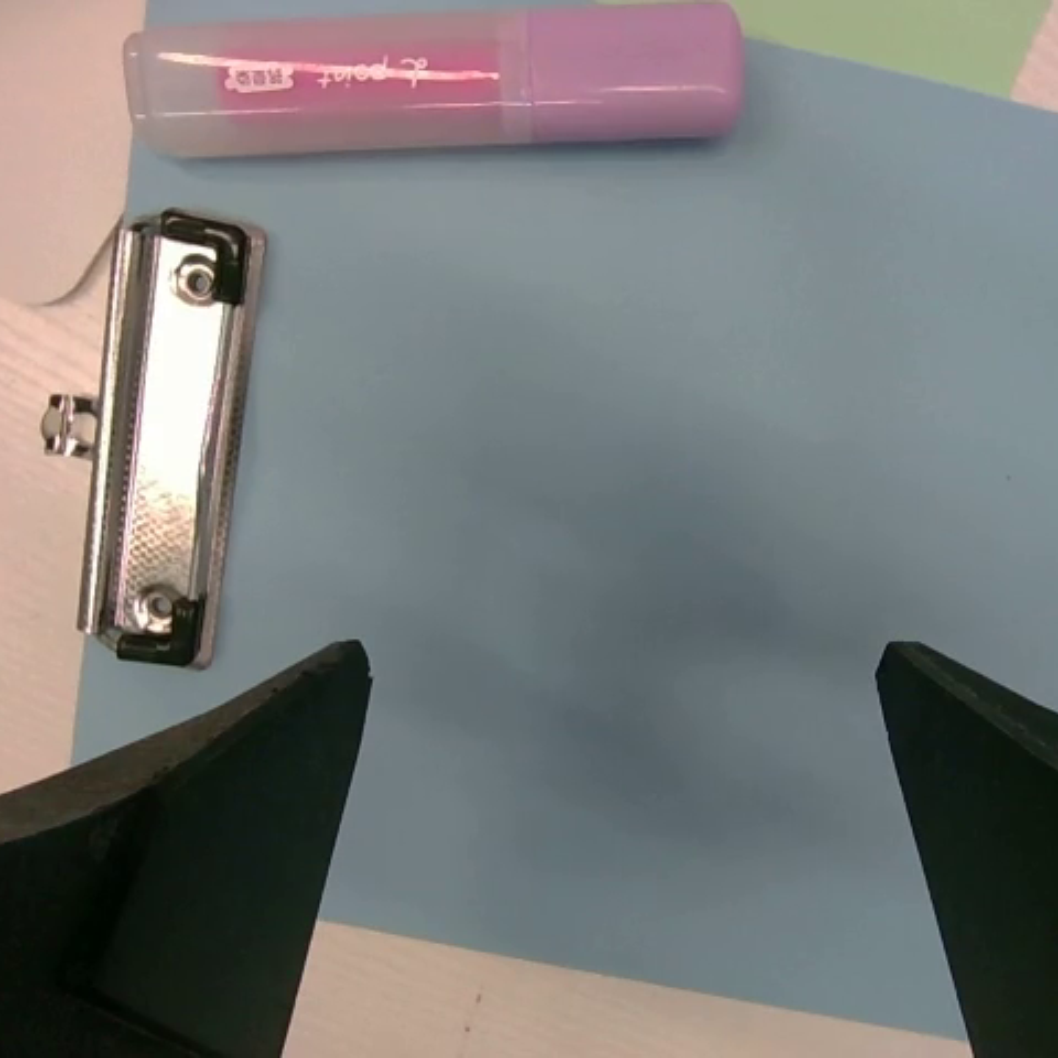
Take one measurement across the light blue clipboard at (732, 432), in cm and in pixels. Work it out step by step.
Real span ≈ 21.6 cm
Opposite edges: (680, 986), (769, 47)
Span in pixels = √((769 − 680)² + (986 − 47)²) = 943 px
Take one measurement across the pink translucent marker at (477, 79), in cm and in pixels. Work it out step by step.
Real span ≈ 11.9 cm
Opposite edges: (128, 94), (744, 68)
Span in pixels = √((744 − 128)² + (94 − 68)²) = 617 px
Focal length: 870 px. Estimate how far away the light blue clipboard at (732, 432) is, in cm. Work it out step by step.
Depth = focal length × real span ÷ span in pixels = 870 × 21.6 ÷ 943 = 19.9 cm
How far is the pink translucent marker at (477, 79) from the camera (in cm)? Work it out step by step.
Depth = focal length × real span ÷ span in pixels = 870 × 11.9 ÷ 617 = 16.8 cm
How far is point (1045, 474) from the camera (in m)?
0.19
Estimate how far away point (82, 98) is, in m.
0.18
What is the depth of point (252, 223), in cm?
18.1
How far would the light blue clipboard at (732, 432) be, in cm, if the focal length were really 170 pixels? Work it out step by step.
Depth = focal length × real span ÷ span in pixels = 170 × 21.6 ÷ 943 = 3.9 cm
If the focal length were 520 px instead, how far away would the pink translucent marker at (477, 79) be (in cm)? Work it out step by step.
Depth = focal length × real span ÷ span in pixels = 520 × 11.9 ÷ 617 = 10.0 cm
